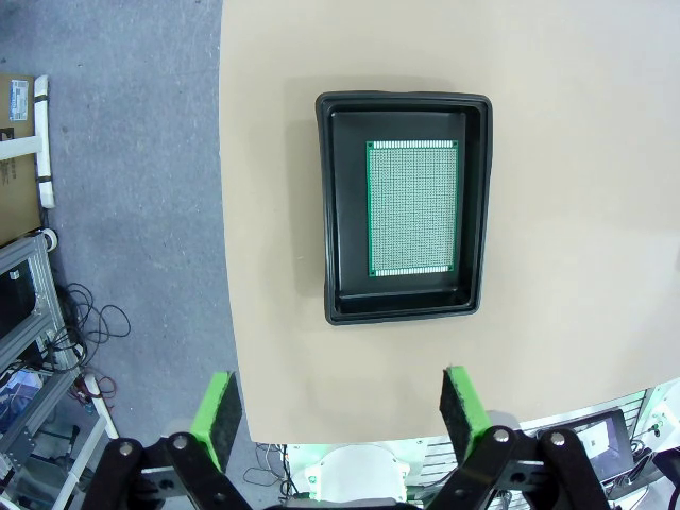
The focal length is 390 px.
viewer distance to the point at <529, 384> = 16.1 inches
camera-nearest of the point at <240, 249> and the point at <84, 227> = The point at <240, 249>
dist the point at <57, 64> to the point at <617, 75> = 59.5 inches
depth margin the point at <57, 64> over the point at <617, 75> = 25.7 inches
the point at <271, 495>/the point at <380, 279> farther from lens = The point at <271, 495>
the point at <240, 249> → the point at <529, 384> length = 14.4 inches
